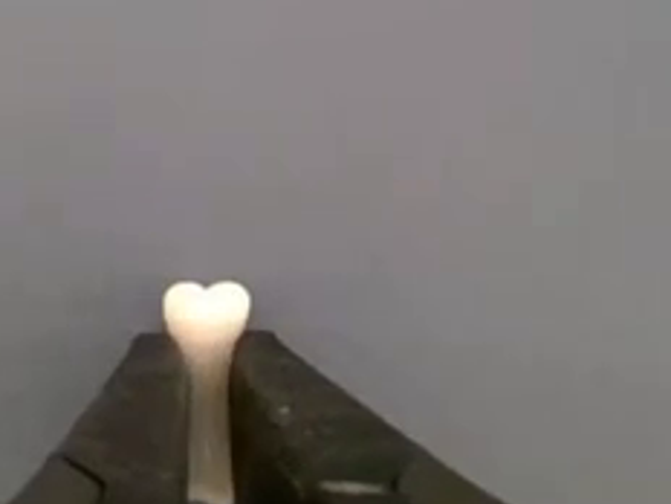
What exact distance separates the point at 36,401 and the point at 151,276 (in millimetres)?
19

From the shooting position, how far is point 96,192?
0.332 ft

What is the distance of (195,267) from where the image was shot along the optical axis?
0.340 ft

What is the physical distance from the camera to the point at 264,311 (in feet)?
0.35

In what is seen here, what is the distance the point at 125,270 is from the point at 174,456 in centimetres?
3.2

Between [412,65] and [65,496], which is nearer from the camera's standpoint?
[65,496]

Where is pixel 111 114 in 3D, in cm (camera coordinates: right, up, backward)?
(-2.5, 1.5, -10.2)

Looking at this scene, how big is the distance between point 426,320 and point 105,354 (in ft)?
0.12

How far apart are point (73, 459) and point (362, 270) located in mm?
45

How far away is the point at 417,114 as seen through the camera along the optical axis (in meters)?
0.11

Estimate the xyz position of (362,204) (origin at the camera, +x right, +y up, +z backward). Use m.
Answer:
(0.002, 0.005, -0.109)

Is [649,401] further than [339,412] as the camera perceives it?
Yes

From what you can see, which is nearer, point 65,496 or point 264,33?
point 65,496

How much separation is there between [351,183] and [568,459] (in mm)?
39

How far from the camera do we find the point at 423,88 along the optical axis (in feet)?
0.36

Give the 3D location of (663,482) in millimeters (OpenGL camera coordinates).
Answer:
(35, -26, -116)

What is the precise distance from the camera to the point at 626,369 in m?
0.12

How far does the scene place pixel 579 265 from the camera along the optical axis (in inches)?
4.51

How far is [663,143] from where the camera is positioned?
11.7cm

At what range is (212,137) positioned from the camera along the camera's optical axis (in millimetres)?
105

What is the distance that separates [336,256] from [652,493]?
4.4 cm
